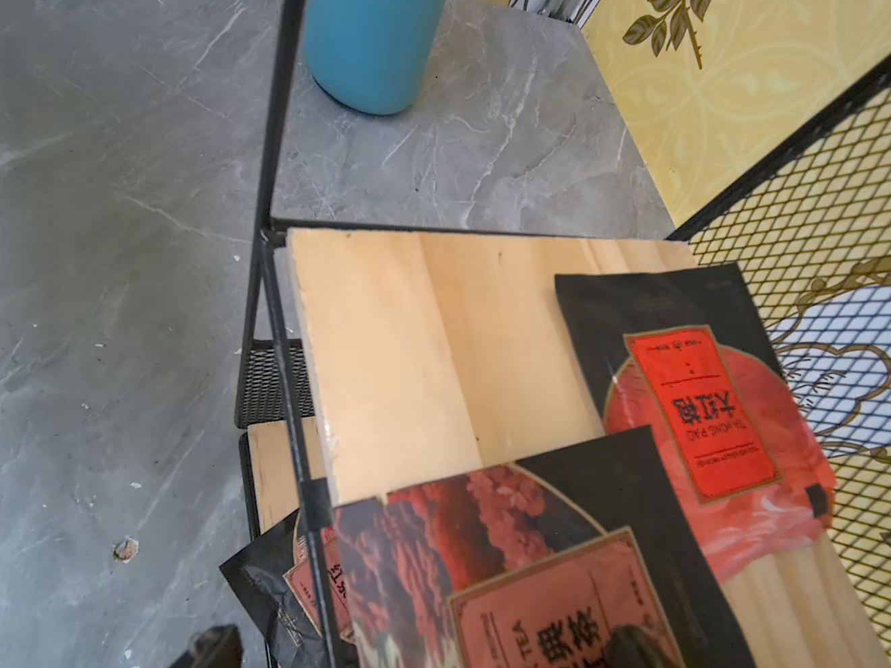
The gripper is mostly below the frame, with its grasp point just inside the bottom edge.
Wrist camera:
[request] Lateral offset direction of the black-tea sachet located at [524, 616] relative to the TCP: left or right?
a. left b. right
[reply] b. right
